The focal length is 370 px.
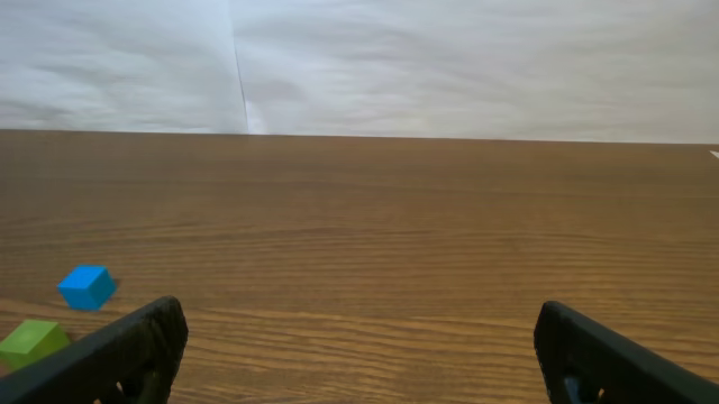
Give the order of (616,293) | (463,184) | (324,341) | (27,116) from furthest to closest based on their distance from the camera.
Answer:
(27,116) → (463,184) → (616,293) → (324,341)

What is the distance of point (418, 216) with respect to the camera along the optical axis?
1.438 feet

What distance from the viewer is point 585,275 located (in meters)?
0.352

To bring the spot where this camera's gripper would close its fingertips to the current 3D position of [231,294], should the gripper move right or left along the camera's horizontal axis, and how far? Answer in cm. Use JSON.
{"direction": "left", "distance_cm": 11.5}

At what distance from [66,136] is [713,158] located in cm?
106.1

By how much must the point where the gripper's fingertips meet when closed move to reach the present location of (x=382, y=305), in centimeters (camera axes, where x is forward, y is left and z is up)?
(22.3, -2.1, -5.7)

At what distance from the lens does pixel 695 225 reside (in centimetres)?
42.1

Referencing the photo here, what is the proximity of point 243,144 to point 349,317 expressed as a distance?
399 mm

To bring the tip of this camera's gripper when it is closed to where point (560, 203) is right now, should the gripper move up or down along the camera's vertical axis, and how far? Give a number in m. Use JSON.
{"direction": "up", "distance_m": 0.033}

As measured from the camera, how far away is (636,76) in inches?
21.70

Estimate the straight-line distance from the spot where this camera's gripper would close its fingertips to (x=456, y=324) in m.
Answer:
0.231

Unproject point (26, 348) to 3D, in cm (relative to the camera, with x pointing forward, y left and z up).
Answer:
(25.3, 23.0, -9.9)

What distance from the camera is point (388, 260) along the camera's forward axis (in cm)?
37.2

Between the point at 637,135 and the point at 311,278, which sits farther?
the point at 637,135

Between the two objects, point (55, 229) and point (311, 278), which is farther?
point (55, 229)

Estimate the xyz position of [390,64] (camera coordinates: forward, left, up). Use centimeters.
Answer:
(56.3, -5.0, 21.7)

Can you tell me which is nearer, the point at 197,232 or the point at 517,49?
the point at 197,232

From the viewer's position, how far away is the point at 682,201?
18.19 inches

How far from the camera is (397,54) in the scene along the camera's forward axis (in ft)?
1.817

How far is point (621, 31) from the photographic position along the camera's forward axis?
518mm

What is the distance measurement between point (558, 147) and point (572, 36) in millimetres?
167

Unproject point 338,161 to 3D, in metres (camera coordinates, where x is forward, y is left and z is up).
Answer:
(0.557, 0.029, 0.068)

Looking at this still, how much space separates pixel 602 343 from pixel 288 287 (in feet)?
0.968

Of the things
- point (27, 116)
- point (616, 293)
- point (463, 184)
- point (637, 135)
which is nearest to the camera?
point (616, 293)

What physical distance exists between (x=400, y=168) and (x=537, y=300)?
26.9 centimetres

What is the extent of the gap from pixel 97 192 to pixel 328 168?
0.309m

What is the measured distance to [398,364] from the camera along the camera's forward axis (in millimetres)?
275
